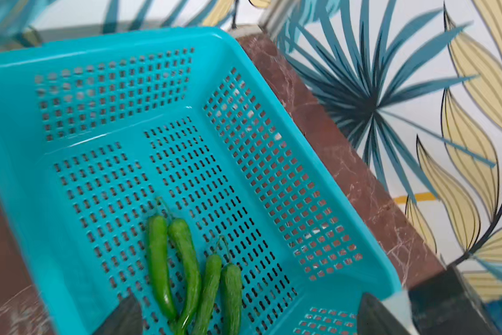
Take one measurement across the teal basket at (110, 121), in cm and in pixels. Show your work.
Actual size ~ 26.4 cm
Edge pixels: (38, 288), (323, 165)
Size in pixels = sqrt((323 - 38)**2 + (288 - 165)**2) = 310 px
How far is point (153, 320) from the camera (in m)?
0.282
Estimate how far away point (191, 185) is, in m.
0.367
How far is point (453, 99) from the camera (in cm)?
47.8
